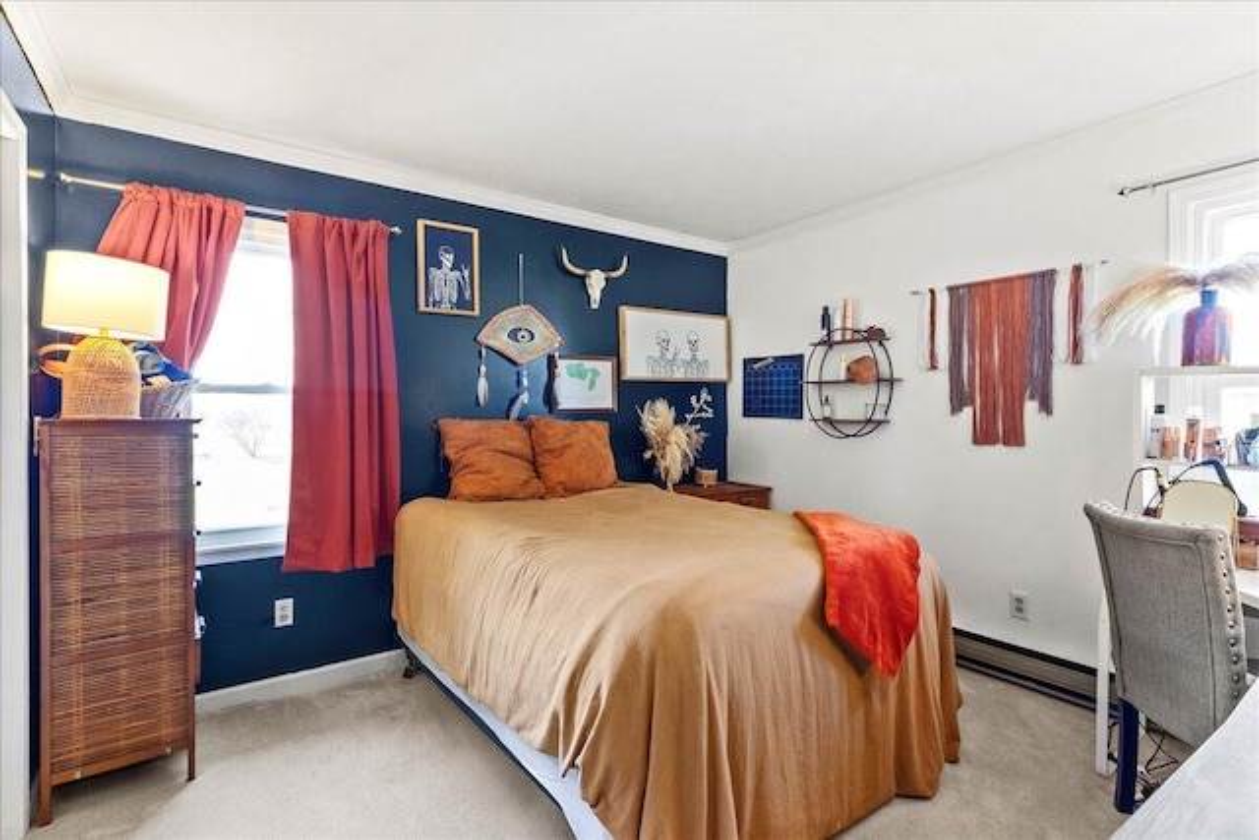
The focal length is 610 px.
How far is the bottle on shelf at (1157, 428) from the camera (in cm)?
225.8
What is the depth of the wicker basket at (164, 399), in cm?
215.0
